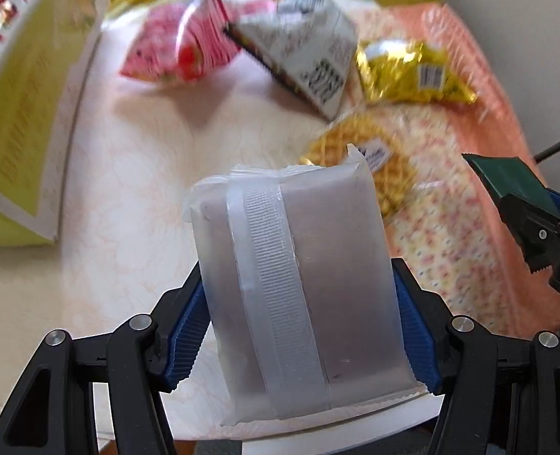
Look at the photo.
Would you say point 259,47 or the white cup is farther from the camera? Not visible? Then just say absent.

absent

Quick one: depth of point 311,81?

approximately 9.2 inches

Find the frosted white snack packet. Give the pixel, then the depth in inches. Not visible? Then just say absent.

297,288, 3.9 inches

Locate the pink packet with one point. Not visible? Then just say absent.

176,44

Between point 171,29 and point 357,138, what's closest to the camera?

point 171,29

